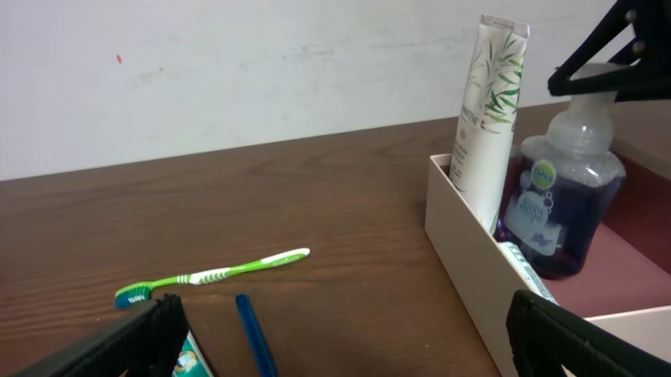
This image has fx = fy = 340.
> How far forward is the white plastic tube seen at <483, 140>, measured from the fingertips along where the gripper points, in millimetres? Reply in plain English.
In the pointing direction, the distance still to close between the jaws and the white plastic tube seen at <483, 140> is 177 mm.
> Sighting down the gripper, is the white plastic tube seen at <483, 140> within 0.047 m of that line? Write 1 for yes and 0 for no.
0
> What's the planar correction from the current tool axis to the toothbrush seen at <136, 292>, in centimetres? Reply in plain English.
In the gripper's own frame, pointing the fingers straight at the toothbrush seen at <136, 292> calls for a shift of 18.8 cm to the left and 15.3 cm down.
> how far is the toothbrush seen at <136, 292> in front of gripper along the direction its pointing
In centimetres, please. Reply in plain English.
In the gripper's forward direction, the gap from the tips to the toothbrush seen at <136, 292> measures 16.9 cm.
